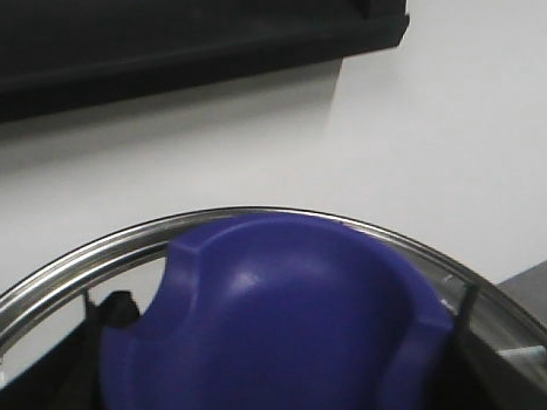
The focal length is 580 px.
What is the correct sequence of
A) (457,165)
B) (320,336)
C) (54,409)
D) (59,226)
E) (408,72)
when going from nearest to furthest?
(54,409) < (320,336) < (59,226) < (408,72) < (457,165)

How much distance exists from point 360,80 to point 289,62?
0.126 metres

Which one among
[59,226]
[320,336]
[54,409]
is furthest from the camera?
[59,226]

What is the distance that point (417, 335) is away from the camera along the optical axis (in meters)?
0.104

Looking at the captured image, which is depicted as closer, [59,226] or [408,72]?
[59,226]

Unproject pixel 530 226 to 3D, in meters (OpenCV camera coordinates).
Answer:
(0.299, 0.025, 0.678)

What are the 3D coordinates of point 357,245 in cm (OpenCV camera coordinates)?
(1.8, 0.8, 12.1)

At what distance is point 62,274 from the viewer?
0.597 feet

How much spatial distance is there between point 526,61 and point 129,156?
417 millimetres

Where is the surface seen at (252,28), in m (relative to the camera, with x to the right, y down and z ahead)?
(-0.014, -0.116, 0.373)

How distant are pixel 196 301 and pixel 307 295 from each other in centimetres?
2.3

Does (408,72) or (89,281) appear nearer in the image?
(89,281)

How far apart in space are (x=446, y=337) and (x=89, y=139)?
338mm

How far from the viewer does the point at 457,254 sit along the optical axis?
62.8cm

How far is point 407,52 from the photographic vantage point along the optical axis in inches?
20.00

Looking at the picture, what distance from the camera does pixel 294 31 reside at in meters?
0.381

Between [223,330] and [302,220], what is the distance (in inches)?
1.18

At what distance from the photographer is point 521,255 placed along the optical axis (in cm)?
68.8

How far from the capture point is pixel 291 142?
0.480m

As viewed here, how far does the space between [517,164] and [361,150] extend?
219mm

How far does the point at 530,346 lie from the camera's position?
0.203 meters

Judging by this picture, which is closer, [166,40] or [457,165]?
[166,40]

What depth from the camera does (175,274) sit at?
11.8 centimetres
